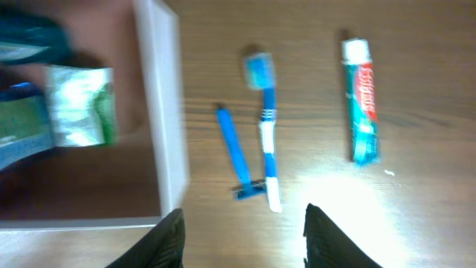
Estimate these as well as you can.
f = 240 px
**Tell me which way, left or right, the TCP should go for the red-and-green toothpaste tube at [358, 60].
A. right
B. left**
A. right

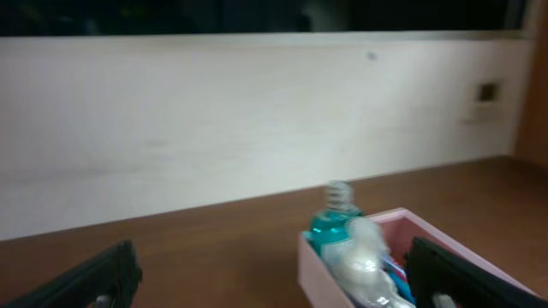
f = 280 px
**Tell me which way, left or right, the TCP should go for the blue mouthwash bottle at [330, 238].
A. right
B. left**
A. right

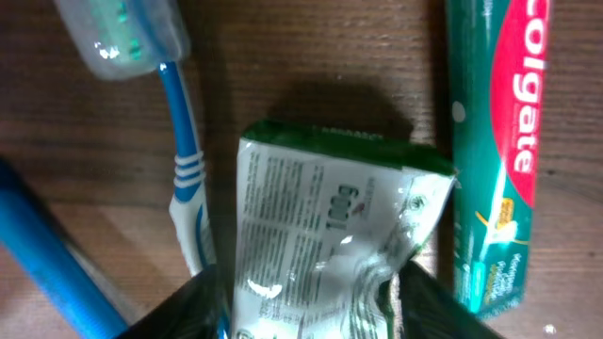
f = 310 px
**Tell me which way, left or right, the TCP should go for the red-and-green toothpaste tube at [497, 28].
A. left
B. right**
B. right

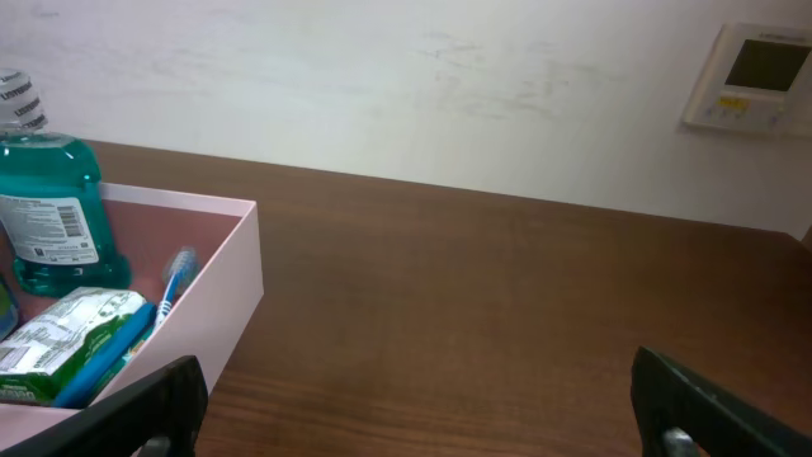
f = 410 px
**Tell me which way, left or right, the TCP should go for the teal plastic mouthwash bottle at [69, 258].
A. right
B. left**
B. left

